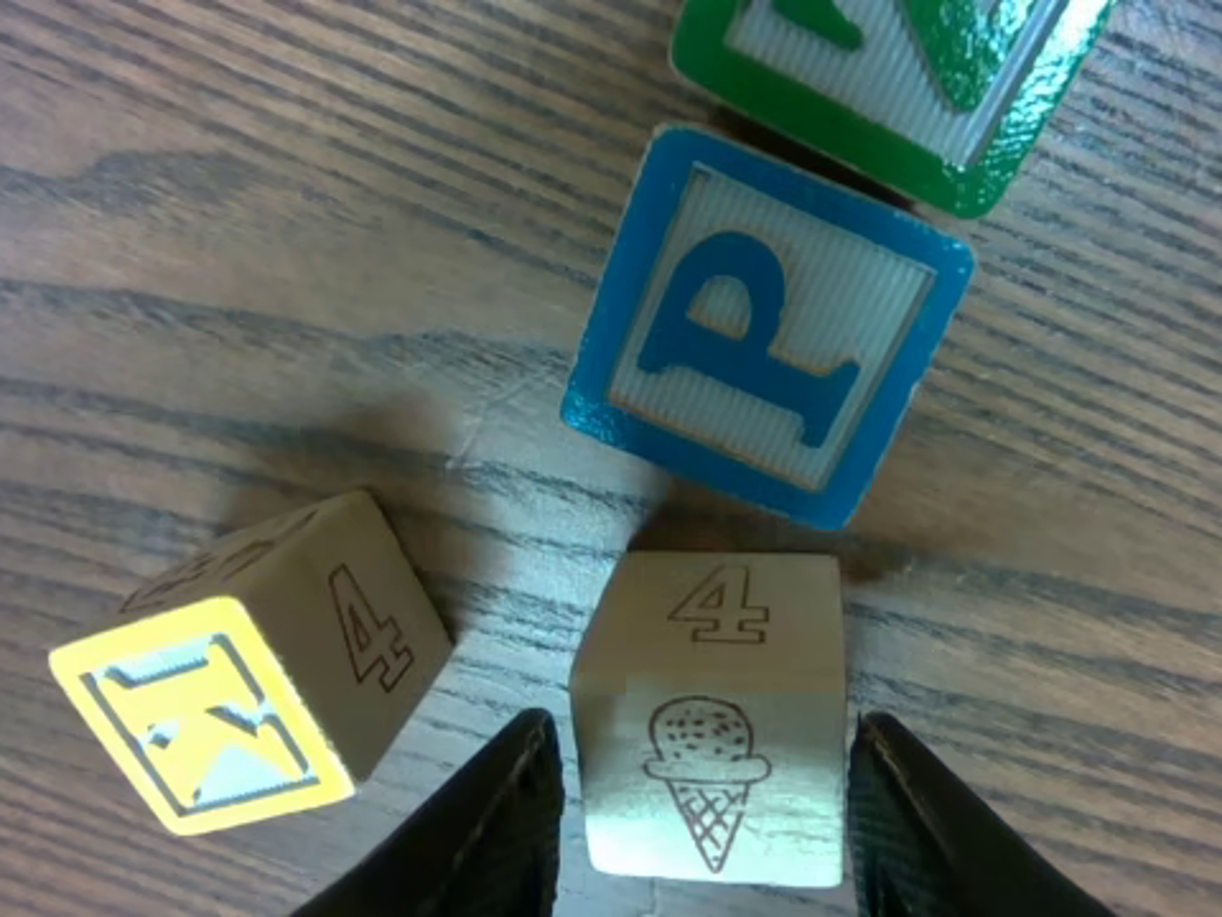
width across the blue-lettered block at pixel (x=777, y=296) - 2.9 cm.
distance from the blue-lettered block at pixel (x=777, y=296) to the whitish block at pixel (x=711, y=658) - 4.1 cm.
